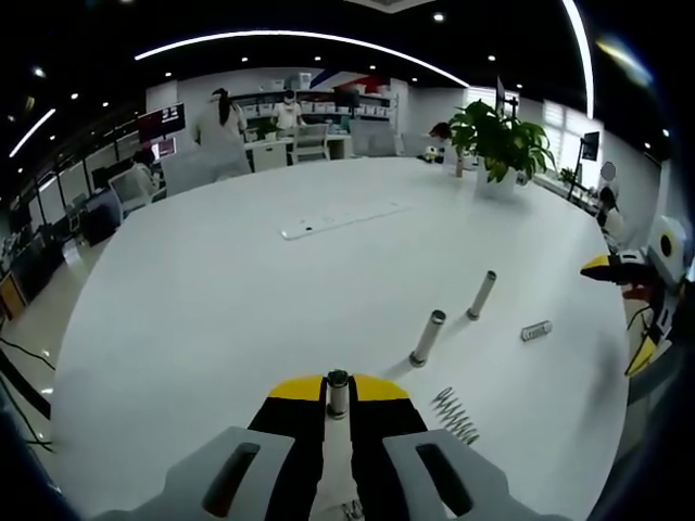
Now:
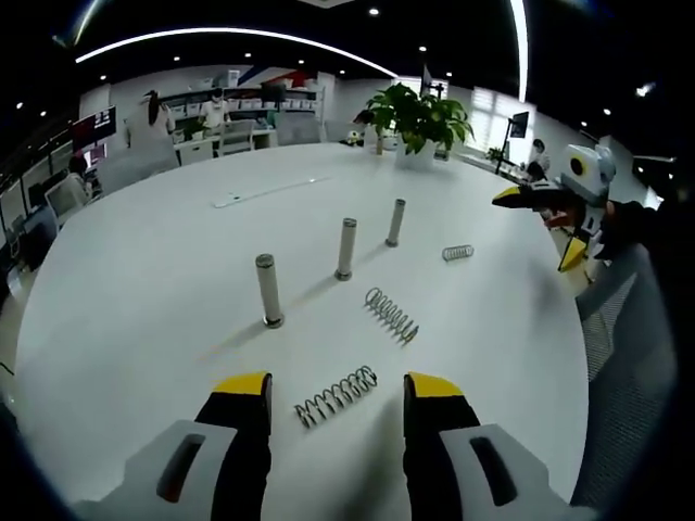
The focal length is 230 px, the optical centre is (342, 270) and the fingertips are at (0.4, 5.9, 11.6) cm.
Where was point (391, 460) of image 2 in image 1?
out of view
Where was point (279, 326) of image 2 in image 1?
[343, 417]
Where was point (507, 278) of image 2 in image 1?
[573, 359]
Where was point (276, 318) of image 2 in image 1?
[340, 410]
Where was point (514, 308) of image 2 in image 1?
[572, 403]
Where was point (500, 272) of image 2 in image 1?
[568, 353]
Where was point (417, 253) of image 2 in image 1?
[496, 330]
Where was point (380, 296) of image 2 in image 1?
[452, 398]
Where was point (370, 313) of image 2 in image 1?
[438, 410]
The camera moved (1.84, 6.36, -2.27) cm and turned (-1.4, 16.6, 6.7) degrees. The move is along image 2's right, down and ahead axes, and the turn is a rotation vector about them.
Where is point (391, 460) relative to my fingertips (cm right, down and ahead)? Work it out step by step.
Same point in image 1: out of view, so can't triangulate
Depth ≈ 9.3 cm
Right of the camera ≈ 2.7 cm
Down from the camera ≈ 10.5 cm
Offset = (right, down, depth) − fingertips = (2.7, 10.5, 9.3) − (0.4, 5.9, 11.6) = (2.3, 4.6, -2.3) cm
Would the fingertips close on that exact spot? no
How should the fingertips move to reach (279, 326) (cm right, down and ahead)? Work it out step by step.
Same point in image 1: (343, 417)
Lens distortion: too large to triangulate
Depth ≈ 16.5 cm
Right of the camera ≈ -4.7 cm
Down from the camera ≈ 4.2 cm
Offset = (right, down, depth) − fingertips = (-4.7, 4.2, 16.5) − (0.4, 5.9, 11.6) = (-5.1, -1.7, 4.9) cm
Would the fingertips close on that exact spot? no
